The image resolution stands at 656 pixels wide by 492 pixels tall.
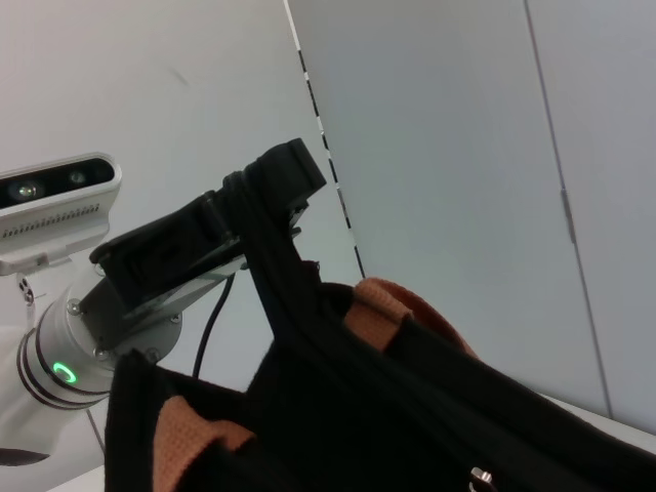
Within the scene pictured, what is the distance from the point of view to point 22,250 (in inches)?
11.61

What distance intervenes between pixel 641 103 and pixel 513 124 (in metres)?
0.139

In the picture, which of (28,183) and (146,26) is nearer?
(28,183)

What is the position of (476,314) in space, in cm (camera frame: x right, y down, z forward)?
(17.5, 8.3, 77.1)

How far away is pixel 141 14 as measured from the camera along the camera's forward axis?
31.00 inches

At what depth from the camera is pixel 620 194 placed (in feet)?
1.760

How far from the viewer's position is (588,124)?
54.1 centimetres

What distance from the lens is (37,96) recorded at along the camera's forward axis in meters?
0.744

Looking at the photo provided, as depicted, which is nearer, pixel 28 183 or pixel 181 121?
pixel 28 183

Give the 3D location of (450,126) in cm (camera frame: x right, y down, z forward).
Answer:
(12.8, -13.4, 69.0)

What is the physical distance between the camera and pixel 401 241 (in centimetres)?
84.7

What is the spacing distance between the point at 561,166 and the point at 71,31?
58.3cm

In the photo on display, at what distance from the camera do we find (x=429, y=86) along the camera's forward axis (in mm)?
697

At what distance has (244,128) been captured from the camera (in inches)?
34.18

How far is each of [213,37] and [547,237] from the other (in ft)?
1.663

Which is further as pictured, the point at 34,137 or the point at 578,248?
the point at 34,137

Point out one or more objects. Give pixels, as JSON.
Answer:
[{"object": "bag", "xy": [338, 410]}, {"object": "zipper", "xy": [478, 476]}]

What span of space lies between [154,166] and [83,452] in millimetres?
393
